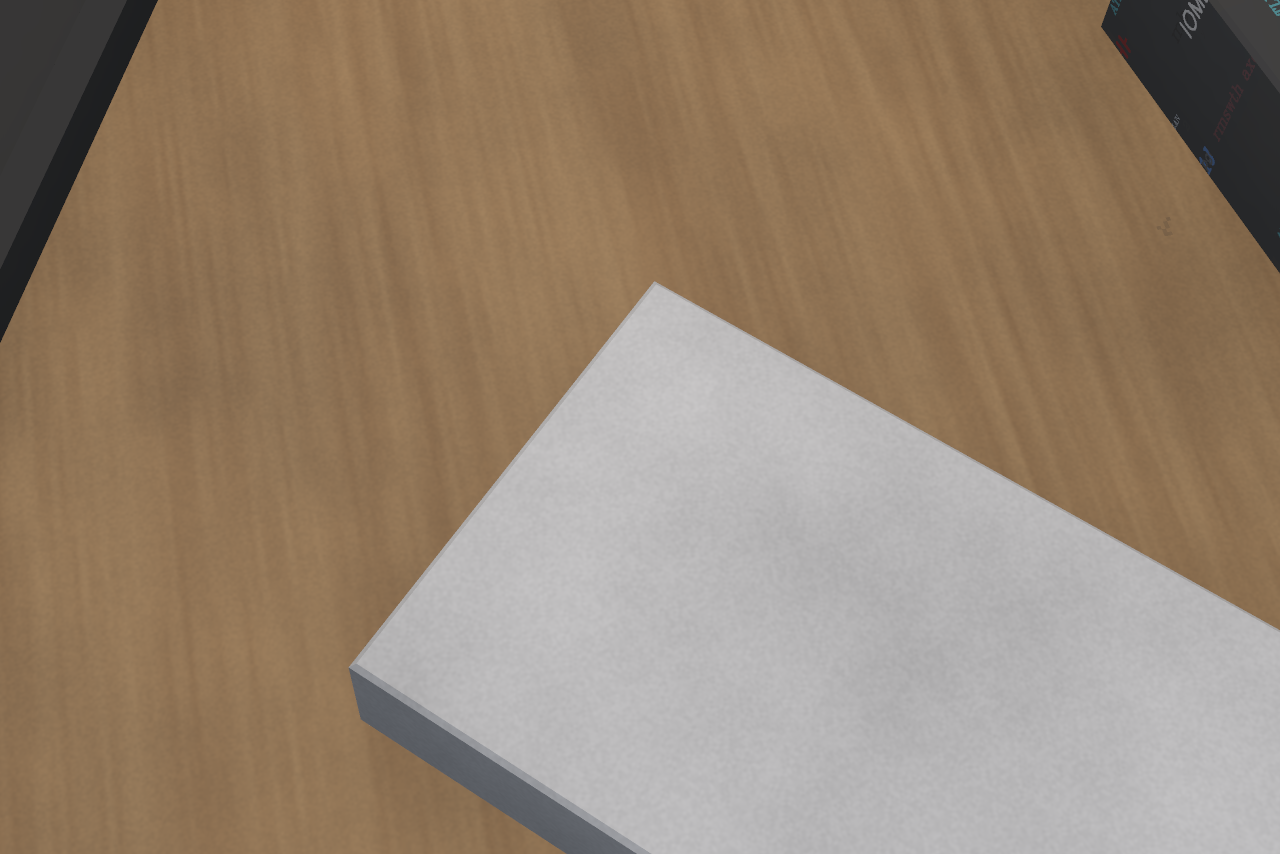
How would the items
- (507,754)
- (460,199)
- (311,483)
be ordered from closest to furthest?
(507,754) < (311,483) < (460,199)

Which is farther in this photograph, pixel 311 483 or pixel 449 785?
pixel 311 483

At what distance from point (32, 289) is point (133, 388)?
2.6 centimetres

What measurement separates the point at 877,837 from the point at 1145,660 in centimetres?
4.6

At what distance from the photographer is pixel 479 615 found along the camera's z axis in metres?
0.260

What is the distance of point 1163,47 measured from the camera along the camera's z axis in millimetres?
328

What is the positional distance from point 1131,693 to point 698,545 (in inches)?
2.44

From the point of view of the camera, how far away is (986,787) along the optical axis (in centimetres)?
25.1

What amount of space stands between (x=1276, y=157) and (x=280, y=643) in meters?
0.175

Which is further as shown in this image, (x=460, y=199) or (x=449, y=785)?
(x=460, y=199)

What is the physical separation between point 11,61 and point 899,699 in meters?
0.187

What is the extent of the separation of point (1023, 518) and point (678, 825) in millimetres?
67

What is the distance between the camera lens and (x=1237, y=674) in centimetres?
26.1

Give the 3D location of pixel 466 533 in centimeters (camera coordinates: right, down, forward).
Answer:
(-2.4, 1.5, 26.7)

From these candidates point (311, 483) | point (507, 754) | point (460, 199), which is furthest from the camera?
point (460, 199)

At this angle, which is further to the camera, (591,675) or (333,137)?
(333,137)

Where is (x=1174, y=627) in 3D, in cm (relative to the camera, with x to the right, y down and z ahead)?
(7.4, 2.8, 26.4)

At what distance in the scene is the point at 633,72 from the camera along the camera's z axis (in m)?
0.336

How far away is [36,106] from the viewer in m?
0.314

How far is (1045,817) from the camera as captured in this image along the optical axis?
249mm

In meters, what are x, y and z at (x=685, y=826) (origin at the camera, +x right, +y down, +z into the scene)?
(0.006, 0.051, 0.247)

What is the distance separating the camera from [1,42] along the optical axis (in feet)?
1.082

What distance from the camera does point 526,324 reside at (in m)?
0.309
